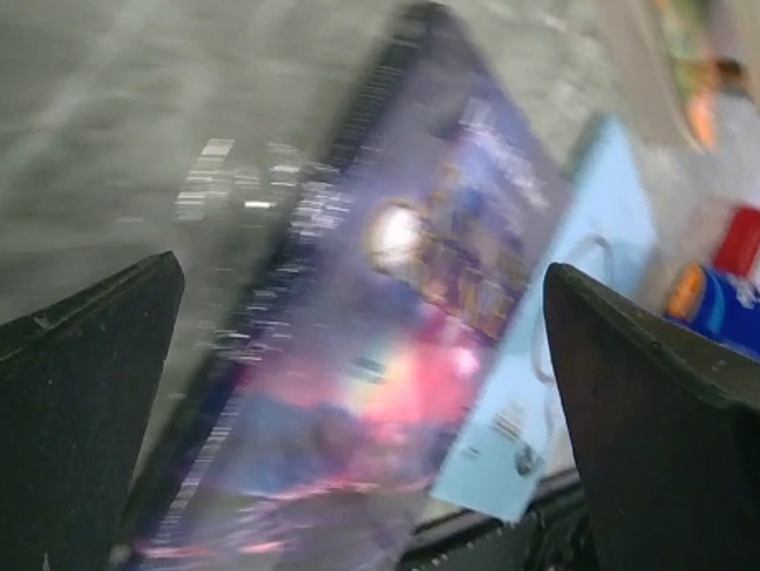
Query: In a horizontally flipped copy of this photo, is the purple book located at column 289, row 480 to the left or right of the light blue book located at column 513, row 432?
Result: right
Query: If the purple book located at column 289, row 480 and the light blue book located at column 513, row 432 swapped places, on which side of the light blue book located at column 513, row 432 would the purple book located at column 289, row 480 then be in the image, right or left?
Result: right
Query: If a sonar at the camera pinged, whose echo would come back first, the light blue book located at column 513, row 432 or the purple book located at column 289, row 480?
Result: the purple book
